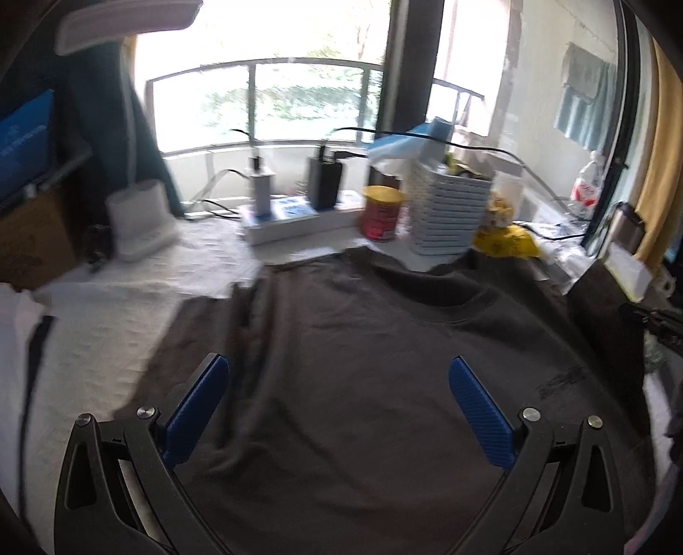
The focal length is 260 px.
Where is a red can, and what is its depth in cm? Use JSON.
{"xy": [380, 213], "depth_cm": 32.0}
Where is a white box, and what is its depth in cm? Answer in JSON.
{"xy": [281, 217], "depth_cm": 31.9}
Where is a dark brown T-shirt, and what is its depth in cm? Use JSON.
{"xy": [384, 363], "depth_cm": 20.4}
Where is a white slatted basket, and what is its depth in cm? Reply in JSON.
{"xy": [448, 213], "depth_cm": 29.3}
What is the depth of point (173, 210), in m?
0.34
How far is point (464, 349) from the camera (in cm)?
21.8
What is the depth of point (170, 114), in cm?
124.2
